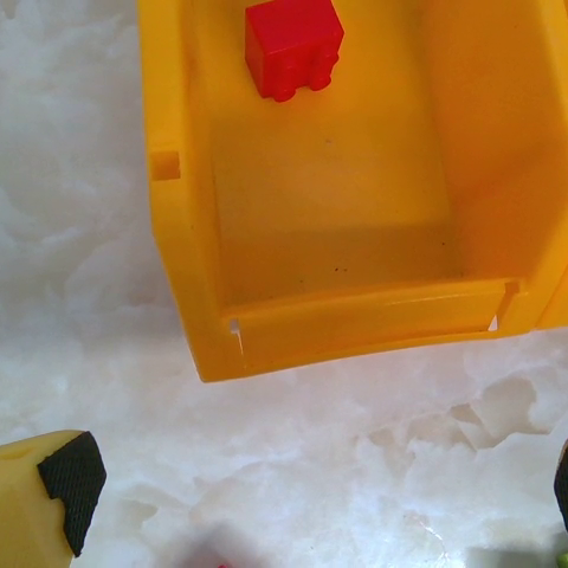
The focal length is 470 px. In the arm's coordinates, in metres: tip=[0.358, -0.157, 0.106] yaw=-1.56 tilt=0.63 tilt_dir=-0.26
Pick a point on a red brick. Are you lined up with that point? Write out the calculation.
Red brick: at (294, 46)
Where the gripper would land if it went straight down: (281, 408)
Gap right in the picture ~ -0.003 m
Gap up in the picture ~ 0.130 m
Picture right, in the arm's axes = (cos(yaw), sin(yaw)) = (cos(-1.56), sin(-1.56)) = (0.011, -1.000)
Picture up, in the arm's axes = (-sin(yaw), cos(yaw)) = (1.000, 0.011)
Move = gap right * picture right + gap up * picture up = -0.003 * (0.011, -1.000) + 0.130 * (1.000, 0.011) = (0.130, 0.004) m
New position = tip + move = (0.358, -0.157) + (0.130, 0.004) = (0.488, -0.153) m
Distance to move = sqrt(0.130**2 + 0.004**2) = 0.130 m
Lined up (within 0.02 m)? 0.130 >= 0.02, so no
